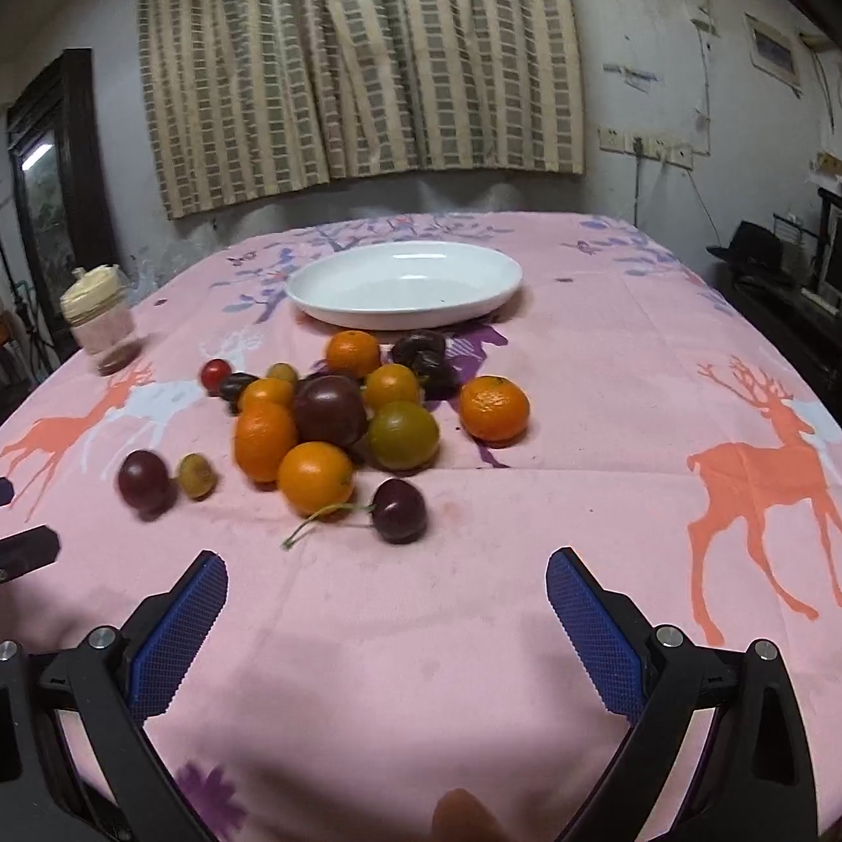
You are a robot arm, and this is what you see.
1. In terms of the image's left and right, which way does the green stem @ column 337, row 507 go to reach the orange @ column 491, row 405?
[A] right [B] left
[A]
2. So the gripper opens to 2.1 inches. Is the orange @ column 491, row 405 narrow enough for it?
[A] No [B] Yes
[B]
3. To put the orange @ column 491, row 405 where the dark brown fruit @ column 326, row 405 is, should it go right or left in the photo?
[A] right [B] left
[B]
